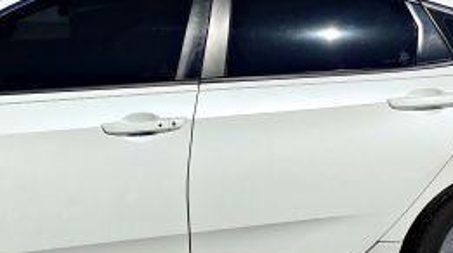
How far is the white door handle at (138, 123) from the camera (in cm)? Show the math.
Endpoints: (101, 127), (185, 121)
True size ≈ 28.3 cm
Size in the image = √((185 - 101)² + (127 - 121)²) = 84 px
Focal length ≈ 850 px
Depth = focal length × true size / size in the image = 850 × 28.3 / 84 = 286.4 cm
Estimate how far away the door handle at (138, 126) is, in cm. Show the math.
Endpoints: (101, 127), (185, 121)
True size ≈ 28.3 cm
Size in the image = √((185 - 101)² + (127 - 121)²) = 84 px
Depth = focal length × true size / size in the image = 850 × 28.3 / 84 = 286.4 cm
